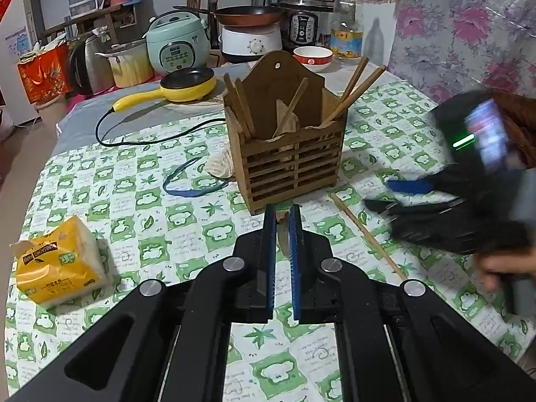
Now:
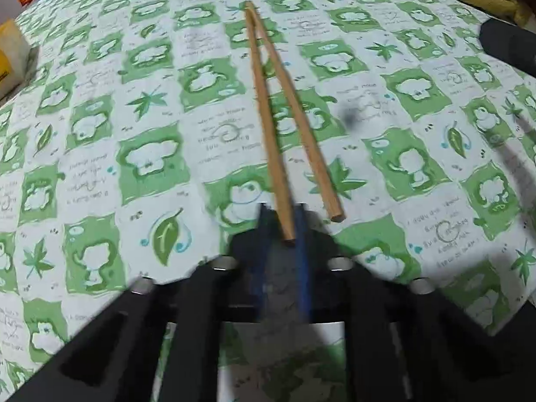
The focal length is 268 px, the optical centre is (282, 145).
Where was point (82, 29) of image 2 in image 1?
[156, 241]
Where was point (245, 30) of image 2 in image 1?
hidden
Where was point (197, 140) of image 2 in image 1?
[304, 360]
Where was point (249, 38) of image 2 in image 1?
hidden
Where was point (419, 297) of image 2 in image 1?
on the gripper
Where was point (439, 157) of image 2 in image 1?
hidden
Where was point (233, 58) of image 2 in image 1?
hidden
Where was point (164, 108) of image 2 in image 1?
[275, 341]
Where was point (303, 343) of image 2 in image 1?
out of view
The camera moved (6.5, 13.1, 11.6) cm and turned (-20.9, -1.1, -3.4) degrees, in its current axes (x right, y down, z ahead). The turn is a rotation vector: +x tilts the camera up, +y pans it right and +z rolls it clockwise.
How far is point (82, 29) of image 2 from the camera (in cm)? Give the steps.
Match in image 1: (156, 241)
Lens distortion: too large to triangulate
Estimated depth ≈ 22.4 cm
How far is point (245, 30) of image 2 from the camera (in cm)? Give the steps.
Match in image 1: hidden, so can't triangulate
Estimated depth ≈ 20.9 cm
